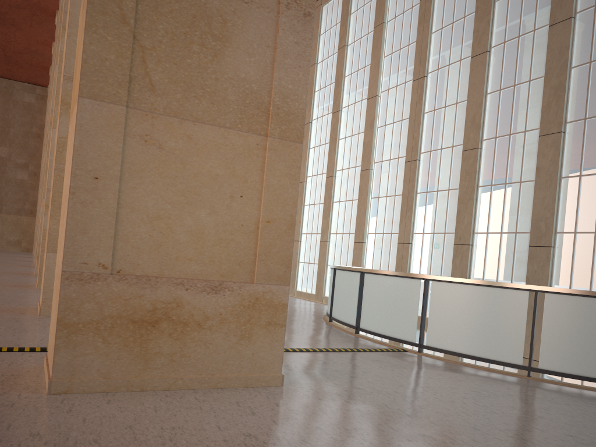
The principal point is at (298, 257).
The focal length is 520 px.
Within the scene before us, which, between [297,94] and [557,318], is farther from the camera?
[557,318]

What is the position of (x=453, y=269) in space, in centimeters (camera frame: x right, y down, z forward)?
(576, 44, 1913)

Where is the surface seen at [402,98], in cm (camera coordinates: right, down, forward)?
(465, -706, 2293)

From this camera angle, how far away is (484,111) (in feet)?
60.9

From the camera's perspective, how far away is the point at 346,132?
88.1 feet

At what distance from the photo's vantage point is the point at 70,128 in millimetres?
6929

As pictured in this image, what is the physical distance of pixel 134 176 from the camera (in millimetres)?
6434

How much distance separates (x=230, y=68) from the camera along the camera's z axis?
6952 mm

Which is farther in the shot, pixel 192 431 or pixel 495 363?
pixel 495 363

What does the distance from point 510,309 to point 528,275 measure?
6832 mm

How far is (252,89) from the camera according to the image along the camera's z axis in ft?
23.3

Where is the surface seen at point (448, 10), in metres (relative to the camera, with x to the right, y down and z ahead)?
(6.06, -9.93, 20.76)

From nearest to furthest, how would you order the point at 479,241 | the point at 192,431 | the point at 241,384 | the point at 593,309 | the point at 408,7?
1. the point at 192,431
2. the point at 241,384
3. the point at 593,309
4. the point at 479,241
5. the point at 408,7

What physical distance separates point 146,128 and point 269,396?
380 cm

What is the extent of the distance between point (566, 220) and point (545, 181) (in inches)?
56.1

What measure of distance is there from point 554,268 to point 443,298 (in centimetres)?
644

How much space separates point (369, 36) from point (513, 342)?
20193 mm

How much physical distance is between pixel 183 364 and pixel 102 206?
227cm

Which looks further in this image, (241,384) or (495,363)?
(495,363)

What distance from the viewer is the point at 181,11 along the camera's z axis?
6623 mm

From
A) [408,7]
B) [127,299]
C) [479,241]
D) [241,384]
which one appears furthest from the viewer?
[408,7]

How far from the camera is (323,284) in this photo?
89.7 ft

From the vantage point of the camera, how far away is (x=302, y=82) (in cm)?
743
